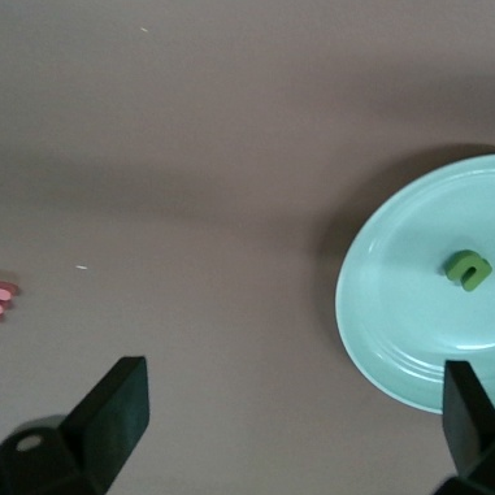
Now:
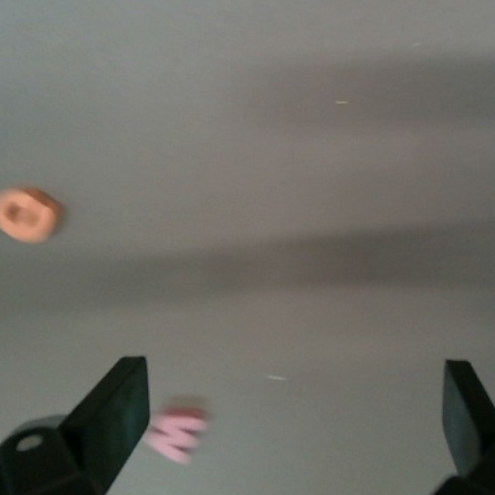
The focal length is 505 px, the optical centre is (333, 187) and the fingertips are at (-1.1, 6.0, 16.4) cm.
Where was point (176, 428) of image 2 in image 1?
out of view
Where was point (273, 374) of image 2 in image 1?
[81, 265]
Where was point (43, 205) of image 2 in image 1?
out of view
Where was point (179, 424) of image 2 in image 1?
out of view
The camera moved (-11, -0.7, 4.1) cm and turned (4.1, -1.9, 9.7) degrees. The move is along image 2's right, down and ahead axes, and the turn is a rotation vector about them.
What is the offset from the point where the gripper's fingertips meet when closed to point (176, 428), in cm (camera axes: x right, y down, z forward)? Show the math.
Same point in image 1: out of view, so can't triangulate
Depth ≈ 29.2 cm
Right of the camera ≈ -9.2 cm
Down from the camera ≈ 14.1 cm
From the fingertips = (right, down, depth) - fingertips = (-9.2, 14.1, 29.2) - (-1.1, 6.0, 16.4) = (-8.1, 8.1, 12.8) cm
If I closed now, would that point be between the fingertips? no
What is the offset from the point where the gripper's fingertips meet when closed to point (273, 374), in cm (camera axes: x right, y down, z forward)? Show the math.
Same point in image 1: (81, 265)
Lens distortion: small
With the camera's turn undone = (81, 265) rotated by (-4.1, 1.9, -9.7) degrees = (117, 341)
Shift in x = 117 - 273 = -156 px
Pixels from centre = 117 - 333 = -216 px
Depth = (focal length × move right - pixels from centre × move ahead) / shift = (505 × (-11) - (-216) × 4.1) / (-156) = (-5555 - (-885.6)) / (-156) = -4669.4 / (-156) = 29.9 cm
Right of the camera = (x - centre x) × depth / focal length = (273 - 333) × 29.9 / 505 = -3.6 cm
Down from the camera = (y - centre y) × depth / focal length = (374 - 187) × 29.9 / 505 = 11.1 cm
From the fingertips = (right, down, depth) - fingertips = (-3.6, 11.1, 29.9) - (-1.1, 6.0, 16.4) = (-2.5, 5.1, 13.5) cm
If I closed now, would that point be between the fingertips? no
